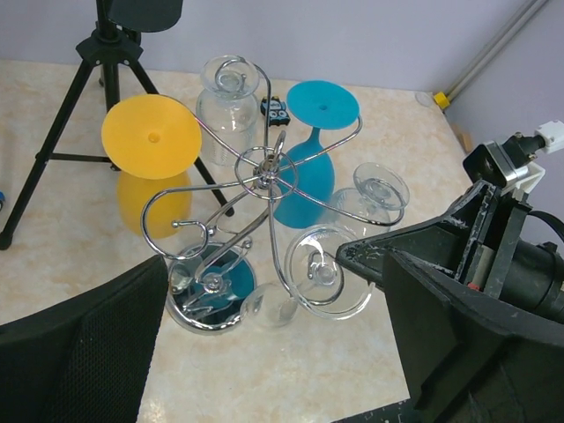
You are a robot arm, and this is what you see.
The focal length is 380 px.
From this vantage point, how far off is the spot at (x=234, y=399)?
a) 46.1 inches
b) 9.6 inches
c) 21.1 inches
c

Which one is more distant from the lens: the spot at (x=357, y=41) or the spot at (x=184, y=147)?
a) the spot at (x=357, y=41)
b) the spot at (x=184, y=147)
a

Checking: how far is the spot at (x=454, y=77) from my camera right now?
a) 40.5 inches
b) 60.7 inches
a

